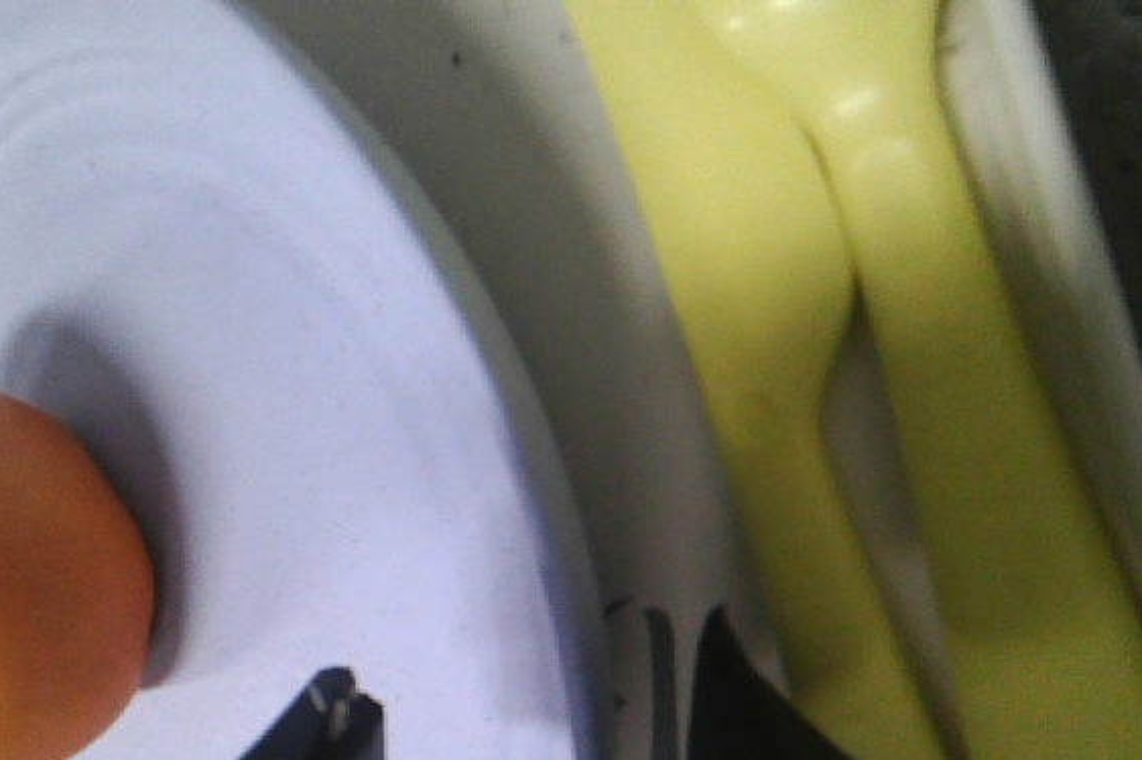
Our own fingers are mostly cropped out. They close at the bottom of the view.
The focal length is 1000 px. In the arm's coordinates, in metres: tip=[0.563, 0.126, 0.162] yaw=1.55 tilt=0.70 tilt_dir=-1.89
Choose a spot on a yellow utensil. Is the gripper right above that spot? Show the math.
Yellow utensil: pixel (1059, 679)
Where the gripper would land: (621, 688)
Error right in the image ≈ 0.049 m
Error up in the image ≈ 0.012 m
Image right, in the arm's axes = (cos(yaw), sin(yaw)) = (cos(1.55), sin(1.55)) = (0.021, 1.000)
Image up, in the arm's axes = (-sin(yaw), cos(yaw)) = (-1.000, 0.021)
Move = error right · image right + error up · image up = 0.049 · (0.021, 1.000) + 0.012 · (-1.000, 0.021) = (-0.011, 0.049) m
New position = tip + move = (0.563, 0.126) + (-0.011, 0.049) = (0.552, 0.175) m
Length of the move = √((-0.011)² + 0.049²) = 0.050 m
Lined up (within 0.02 m)? 0.050 ≥ 0.02, so no
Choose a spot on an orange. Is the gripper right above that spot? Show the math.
Orange: pixel (9, 563)
Where the gripper would land: (621, 688)
Error right in the image ≈ -0.086 m
Error up in the image ≈ 0.012 m
Image right, in the arm's axes = (cos(yaw), sin(yaw)) = (cos(1.55), sin(1.55)) = (0.021, 1.000)
Image up, in the arm's axes = (-sin(yaw), cos(yaw)) = (-1.000, 0.021)
Move = error right · image right + error up · image up = -0.086 · (0.021, 1.000) + 0.012 · (-1.000, 0.021) = (-0.014, -0.086) m
New position = tip + move = (0.563, 0.126) + (-0.014, -0.086) = (0.549, 0.040) m
Length of the move = √((-0.014)² + (-0.086)²) = 0.087 m
Lined up (within 0.02 m)? 0.087 ≥ 0.02, so no
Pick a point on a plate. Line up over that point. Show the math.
Plate: pixel (139, 228)
Where the gripper would land: (621, 688)
Error right in the image ≈ -0.088 m
Error up in the image ≈ 0.063 m
Image right, in the arm's axes = (cos(yaw), sin(yaw)) = (cos(1.55), sin(1.55)) = (0.021, 1.000)
Image up, in the arm's axes = (-sin(yaw), cos(yaw)) = (-1.000, 0.021)
Move = error right · image right + error up · image up = -0.088 · (0.021, 1.000) + 0.063 · (-1.000, 0.021) = (-0.065, -0.087) m
New position = tip + move = (0.563, 0.126) + (-0.065, -0.087) = (0.498, 0.039) m
Length of the move = √((-0.065)² + (-0.087)²) = 0.109 m
Lined up before moving (within 0.02 m)? 0.109 ≥ 0.02, so no
